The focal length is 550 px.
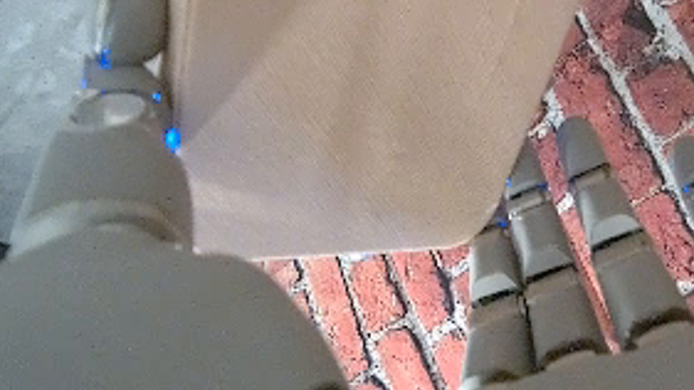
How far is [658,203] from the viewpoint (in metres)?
0.48

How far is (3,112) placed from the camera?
120.9cm

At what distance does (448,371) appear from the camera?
630 millimetres

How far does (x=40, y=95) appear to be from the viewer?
1199 millimetres

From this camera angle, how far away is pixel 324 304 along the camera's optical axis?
0.77m

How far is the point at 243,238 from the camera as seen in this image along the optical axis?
0.518 ft

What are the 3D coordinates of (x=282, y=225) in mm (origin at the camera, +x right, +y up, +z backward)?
(-15, -8, -158)

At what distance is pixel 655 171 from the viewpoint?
1.600ft

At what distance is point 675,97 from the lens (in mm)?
495

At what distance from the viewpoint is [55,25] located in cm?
109.8

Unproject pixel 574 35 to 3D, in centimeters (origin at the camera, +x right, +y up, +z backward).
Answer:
(26.5, 17.4, -60.7)
